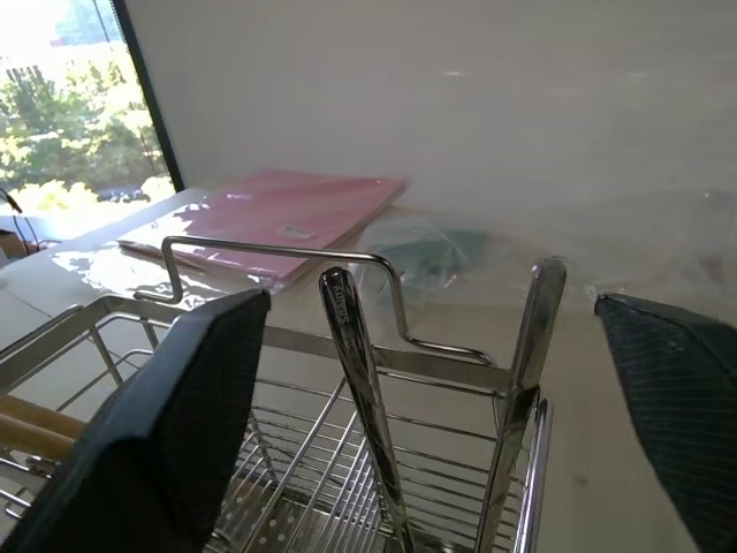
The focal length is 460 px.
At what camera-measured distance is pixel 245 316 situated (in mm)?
86

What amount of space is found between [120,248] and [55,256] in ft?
0.348

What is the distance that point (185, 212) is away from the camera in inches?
29.60

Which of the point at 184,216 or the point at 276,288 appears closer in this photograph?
the point at 276,288

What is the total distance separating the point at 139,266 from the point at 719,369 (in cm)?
66.9

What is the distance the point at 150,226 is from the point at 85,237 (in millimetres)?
113

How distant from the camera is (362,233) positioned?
595 millimetres

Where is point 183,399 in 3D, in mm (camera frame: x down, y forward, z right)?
(16, 61, -24)

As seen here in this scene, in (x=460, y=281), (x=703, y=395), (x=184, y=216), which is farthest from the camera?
(x=184, y=216)

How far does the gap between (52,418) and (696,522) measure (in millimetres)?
204

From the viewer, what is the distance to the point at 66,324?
9.09 inches

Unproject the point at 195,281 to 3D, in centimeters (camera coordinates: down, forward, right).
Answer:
(0.5, 54.7, -20.3)

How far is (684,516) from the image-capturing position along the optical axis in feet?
0.233

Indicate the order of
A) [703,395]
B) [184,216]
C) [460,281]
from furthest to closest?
[184,216]
[460,281]
[703,395]

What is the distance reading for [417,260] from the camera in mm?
476

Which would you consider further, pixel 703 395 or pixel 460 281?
pixel 460 281

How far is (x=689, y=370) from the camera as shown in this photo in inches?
2.72

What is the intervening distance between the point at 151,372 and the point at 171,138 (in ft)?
3.745

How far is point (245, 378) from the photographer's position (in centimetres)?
8.3

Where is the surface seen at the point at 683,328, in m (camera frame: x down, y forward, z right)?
(0.008, 0.072, 0.051)

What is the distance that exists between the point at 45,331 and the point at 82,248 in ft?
1.837

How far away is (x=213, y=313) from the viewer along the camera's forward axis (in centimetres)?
7.6
